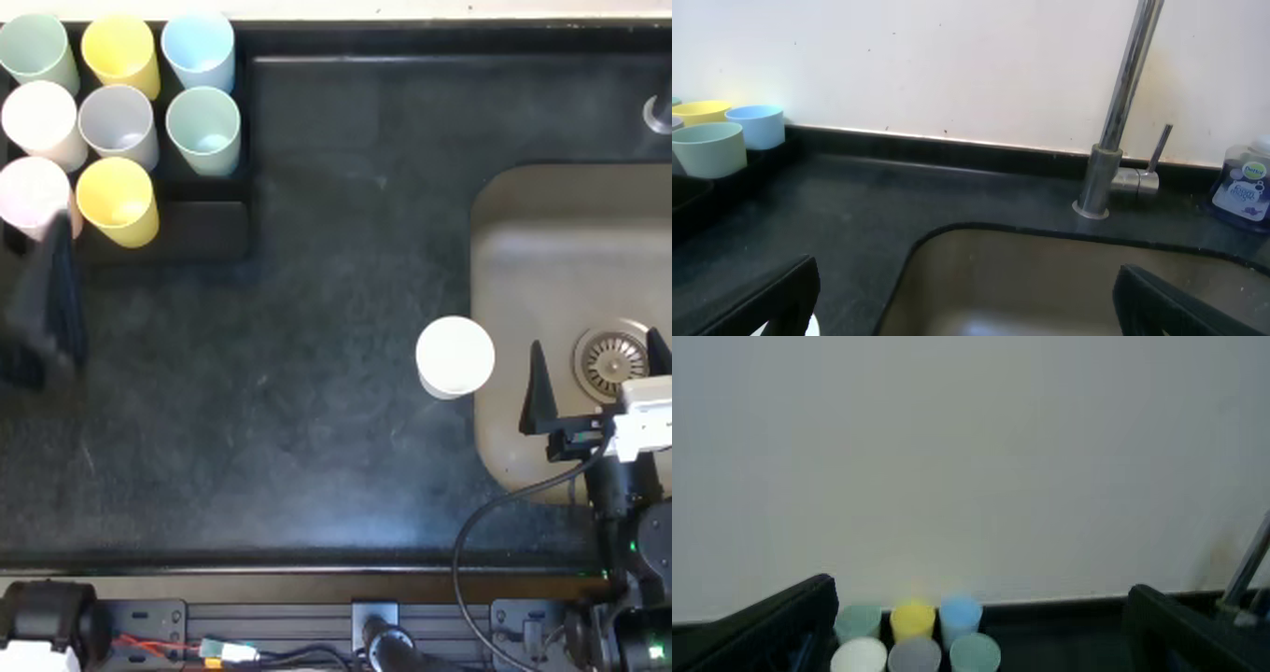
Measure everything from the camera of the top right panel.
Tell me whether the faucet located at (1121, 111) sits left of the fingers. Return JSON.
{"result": false}
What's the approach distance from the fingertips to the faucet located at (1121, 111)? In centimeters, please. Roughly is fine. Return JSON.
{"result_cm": 27}
